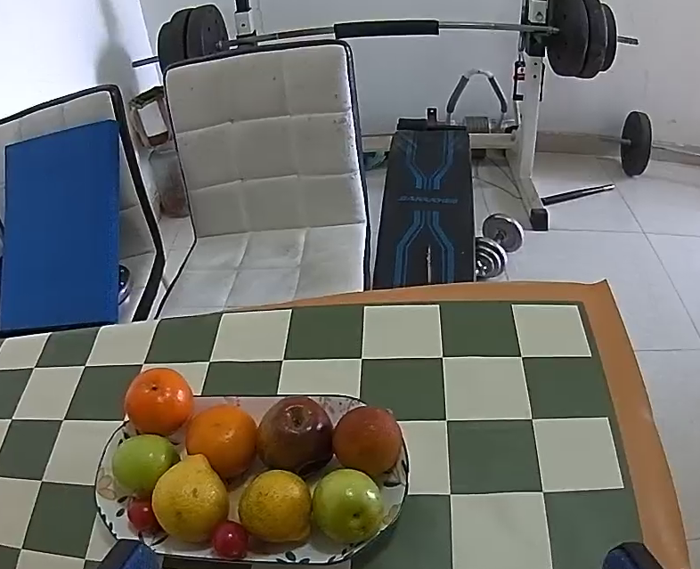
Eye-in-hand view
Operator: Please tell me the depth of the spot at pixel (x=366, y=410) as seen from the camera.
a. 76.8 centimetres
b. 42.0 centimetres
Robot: b. 42.0 centimetres
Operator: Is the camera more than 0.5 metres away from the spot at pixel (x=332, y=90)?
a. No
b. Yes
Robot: b. Yes
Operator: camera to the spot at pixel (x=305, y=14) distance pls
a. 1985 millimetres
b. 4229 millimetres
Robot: a. 1985 millimetres
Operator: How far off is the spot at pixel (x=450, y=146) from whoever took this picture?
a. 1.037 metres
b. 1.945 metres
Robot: b. 1.945 metres
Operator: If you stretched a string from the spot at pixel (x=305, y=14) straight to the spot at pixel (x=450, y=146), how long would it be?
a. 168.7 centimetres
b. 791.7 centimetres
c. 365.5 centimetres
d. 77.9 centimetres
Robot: d. 77.9 centimetres
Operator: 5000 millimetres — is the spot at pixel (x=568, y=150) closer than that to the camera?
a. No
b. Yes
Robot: b. Yes
